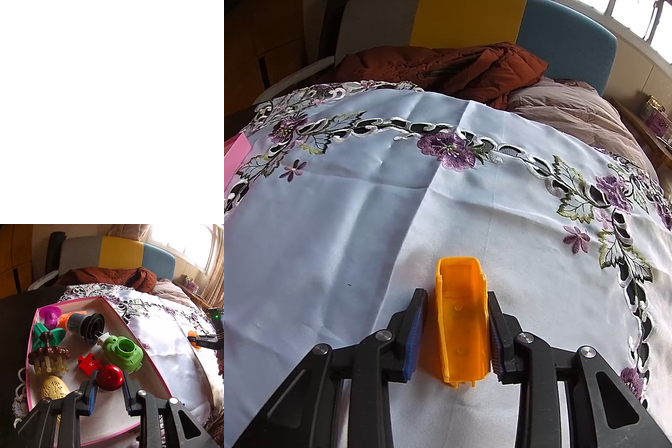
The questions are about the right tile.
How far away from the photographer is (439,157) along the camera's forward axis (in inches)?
7.27

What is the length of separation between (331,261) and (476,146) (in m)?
0.166

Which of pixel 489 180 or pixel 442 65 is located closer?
pixel 489 180

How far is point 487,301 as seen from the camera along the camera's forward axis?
0.100 meters

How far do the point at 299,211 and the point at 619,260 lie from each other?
279mm

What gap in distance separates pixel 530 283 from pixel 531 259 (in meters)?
0.018

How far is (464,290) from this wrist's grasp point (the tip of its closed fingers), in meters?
0.028

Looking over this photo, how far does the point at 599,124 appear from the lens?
329 millimetres

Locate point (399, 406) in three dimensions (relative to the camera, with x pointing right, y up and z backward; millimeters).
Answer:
(-27, -94, -78)

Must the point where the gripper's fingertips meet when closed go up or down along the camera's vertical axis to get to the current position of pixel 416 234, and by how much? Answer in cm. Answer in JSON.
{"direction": "up", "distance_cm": 4.0}

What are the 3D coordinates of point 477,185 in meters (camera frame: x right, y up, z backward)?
(0.024, 0.032, -0.172)

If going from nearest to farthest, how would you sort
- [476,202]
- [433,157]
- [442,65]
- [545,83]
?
[476,202] → [433,157] → [442,65] → [545,83]

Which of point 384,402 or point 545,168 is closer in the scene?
point 384,402

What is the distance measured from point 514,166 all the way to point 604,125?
339 mm

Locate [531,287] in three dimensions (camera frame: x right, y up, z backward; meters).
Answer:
(0.055, -0.041, -0.128)

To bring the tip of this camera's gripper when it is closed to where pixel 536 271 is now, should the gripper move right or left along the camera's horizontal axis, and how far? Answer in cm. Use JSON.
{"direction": "right", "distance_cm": 5.6}

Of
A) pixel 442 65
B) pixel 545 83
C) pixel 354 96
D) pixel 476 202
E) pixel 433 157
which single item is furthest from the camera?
pixel 545 83

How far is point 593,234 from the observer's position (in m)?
0.160

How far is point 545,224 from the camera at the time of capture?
6.24 inches

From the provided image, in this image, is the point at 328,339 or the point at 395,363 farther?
the point at 328,339

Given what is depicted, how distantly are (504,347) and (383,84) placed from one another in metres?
0.385

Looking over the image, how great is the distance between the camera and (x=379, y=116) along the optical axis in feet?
0.716

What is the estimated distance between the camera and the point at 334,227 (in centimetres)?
13.3

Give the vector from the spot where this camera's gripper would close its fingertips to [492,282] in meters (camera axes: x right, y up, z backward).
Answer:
(0.023, 0.010, -0.001)

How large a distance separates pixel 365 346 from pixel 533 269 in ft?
0.379

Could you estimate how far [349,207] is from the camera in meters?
0.143

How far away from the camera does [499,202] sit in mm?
164
